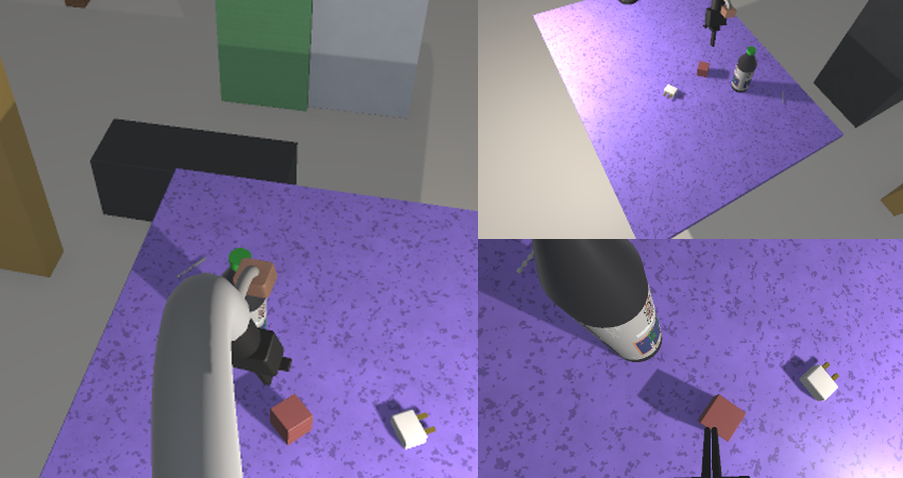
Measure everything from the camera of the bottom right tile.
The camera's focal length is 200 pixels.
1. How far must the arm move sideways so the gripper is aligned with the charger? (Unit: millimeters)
156 right
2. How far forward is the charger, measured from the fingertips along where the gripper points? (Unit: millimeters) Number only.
142
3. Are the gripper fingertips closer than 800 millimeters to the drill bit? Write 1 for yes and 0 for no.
1
